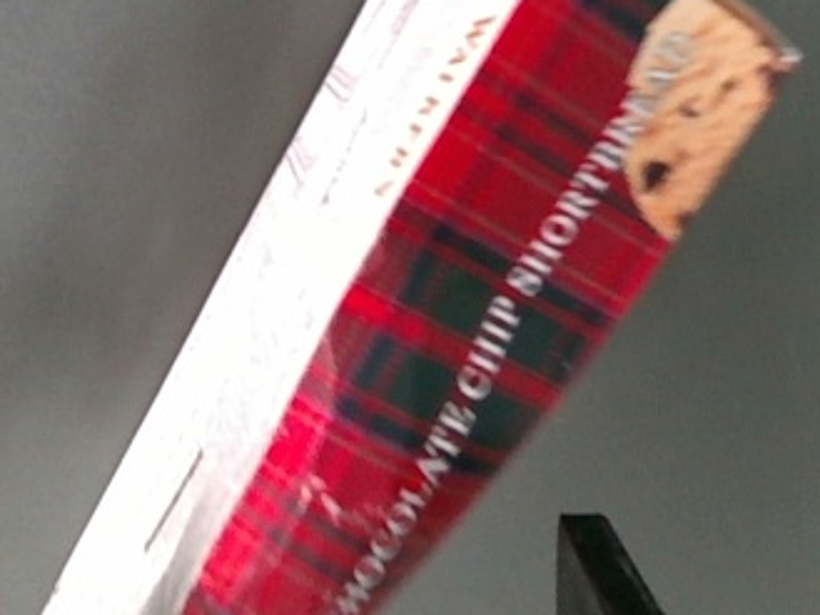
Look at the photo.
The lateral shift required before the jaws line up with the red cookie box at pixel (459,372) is 0.027 m to the right.
